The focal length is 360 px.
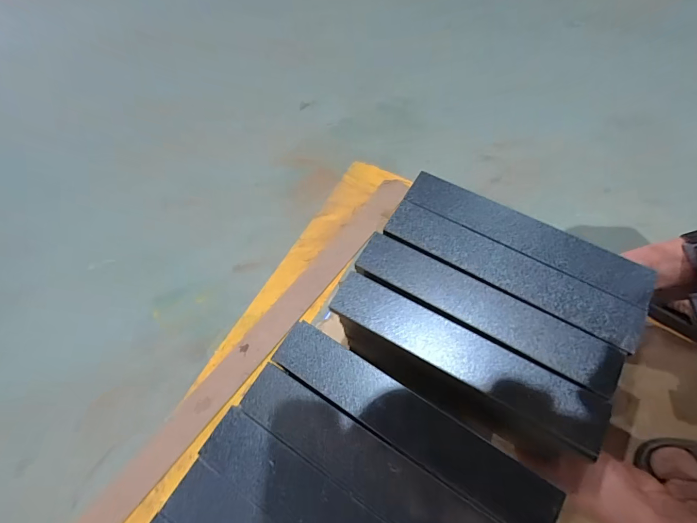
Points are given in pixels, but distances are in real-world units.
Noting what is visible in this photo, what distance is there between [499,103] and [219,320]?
161.7 cm

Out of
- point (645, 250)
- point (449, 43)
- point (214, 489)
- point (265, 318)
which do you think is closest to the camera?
point (214, 489)

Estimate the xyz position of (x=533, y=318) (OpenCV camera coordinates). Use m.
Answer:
(0.153, 0.047, 0.299)

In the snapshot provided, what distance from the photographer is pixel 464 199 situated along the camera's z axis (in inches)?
13.84

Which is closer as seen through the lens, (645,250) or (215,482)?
(215,482)

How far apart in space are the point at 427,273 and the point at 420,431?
5.05 inches

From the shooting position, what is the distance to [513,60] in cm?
148.5

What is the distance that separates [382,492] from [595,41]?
1.87 metres

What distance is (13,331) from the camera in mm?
697

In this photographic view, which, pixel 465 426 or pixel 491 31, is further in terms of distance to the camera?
pixel 491 31

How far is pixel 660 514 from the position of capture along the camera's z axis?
0.28m

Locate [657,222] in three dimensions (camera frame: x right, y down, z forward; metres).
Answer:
(0.588, -0.074, 0.689)

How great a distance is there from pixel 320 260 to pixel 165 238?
12.68 inches

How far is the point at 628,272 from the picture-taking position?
0.31m

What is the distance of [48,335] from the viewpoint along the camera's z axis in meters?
0.71

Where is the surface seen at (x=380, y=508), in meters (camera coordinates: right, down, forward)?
(0.021, 0.166, 0.243)

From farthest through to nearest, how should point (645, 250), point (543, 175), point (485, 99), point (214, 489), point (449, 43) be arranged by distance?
point (485, 99), point (449, 43), point (543, 175), point (645, 250), point (214, 489)

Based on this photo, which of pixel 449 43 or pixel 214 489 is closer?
pixel 214 489

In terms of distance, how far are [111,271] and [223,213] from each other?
24.8 centimetres

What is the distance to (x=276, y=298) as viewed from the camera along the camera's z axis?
2.228 feet

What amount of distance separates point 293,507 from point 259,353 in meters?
0.40

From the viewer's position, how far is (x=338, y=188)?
0.77m

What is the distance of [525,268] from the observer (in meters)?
0.32
